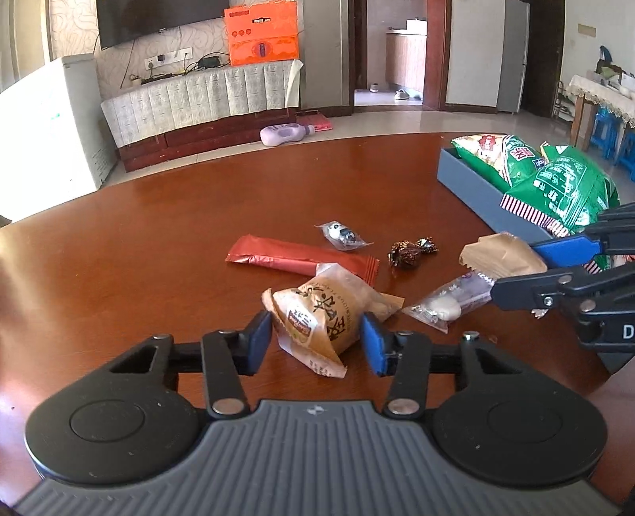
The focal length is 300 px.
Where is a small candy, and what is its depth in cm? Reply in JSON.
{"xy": [404, 255], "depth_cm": 21.8}
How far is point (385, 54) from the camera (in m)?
3.144
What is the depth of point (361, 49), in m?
3.026
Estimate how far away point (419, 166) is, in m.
0.369
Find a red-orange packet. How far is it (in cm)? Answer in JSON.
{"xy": [289, 257], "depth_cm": 22.5}
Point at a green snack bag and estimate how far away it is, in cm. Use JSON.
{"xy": [503, 160], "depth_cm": 26.6}
